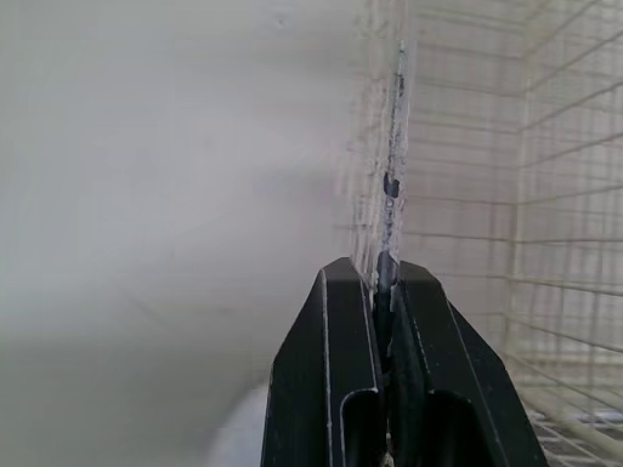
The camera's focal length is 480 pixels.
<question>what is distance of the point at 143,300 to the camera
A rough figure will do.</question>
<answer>17 cm, roughly.</answer>
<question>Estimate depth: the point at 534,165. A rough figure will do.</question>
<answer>18 cm, roughly.</answer>
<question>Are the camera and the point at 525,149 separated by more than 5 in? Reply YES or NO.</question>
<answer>YES</answer>
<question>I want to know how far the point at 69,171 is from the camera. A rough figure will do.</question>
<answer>The camera is 16 cm from the point at 69,171.</answer>
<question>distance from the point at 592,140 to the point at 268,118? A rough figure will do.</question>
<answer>12 cm or so.</answer>
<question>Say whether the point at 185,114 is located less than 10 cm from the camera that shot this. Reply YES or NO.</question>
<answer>NO</answer>
